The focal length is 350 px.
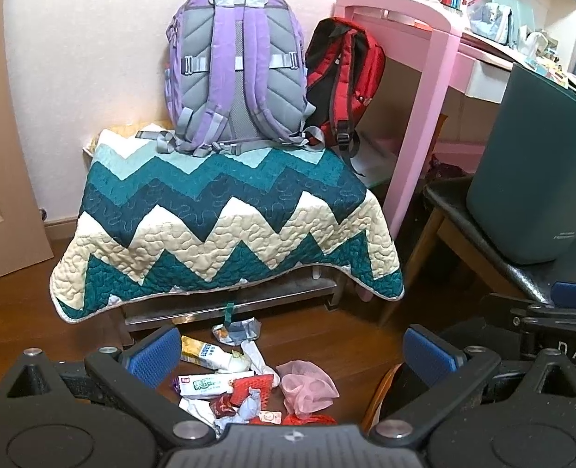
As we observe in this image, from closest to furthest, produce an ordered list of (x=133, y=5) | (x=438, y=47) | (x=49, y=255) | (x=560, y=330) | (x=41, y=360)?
1. (x=41, y=360)
2. (x=560, y=330)
3. (x=438, y=47)
4. (x=133, y=5)
5. (x=49, y=255)

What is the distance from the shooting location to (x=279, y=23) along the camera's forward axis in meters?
0.76

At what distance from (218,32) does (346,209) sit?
0.51 m

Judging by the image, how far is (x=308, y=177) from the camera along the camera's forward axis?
2.436ft

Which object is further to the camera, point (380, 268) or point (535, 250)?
point (380, 268)

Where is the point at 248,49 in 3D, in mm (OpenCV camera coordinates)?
(-94, -437, 737)

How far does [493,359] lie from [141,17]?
99.2 cm

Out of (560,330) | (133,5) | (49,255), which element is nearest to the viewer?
(560,330)

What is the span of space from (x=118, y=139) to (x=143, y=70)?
21.1 cm

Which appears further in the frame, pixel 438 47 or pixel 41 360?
pixel 438 47

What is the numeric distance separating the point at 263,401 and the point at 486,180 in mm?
636

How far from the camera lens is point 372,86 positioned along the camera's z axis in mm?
773

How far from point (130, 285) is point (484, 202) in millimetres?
681

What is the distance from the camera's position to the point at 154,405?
0.219 ft

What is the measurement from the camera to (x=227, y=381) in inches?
27.33

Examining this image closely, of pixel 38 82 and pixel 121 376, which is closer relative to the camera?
pixel 121 376

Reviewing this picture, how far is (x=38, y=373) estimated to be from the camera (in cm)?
7.5

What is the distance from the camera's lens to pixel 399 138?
1.19 meters

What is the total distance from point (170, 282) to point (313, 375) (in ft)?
1.17

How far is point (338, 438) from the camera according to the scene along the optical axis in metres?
0.06

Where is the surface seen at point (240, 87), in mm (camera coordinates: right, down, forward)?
(-113, -347, 766)

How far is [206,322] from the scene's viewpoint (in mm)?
862

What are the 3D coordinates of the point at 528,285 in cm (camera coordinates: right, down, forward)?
(40.2, 8.3, 47.3)
